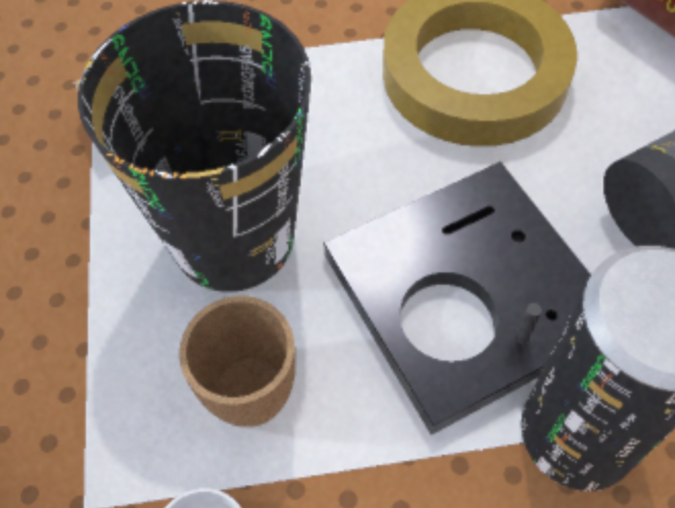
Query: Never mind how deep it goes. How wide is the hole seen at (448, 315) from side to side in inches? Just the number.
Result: 2
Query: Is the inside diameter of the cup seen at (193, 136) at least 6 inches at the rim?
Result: no
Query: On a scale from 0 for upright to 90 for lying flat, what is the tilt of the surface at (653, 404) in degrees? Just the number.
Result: 0
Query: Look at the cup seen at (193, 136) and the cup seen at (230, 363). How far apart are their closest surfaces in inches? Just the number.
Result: 1
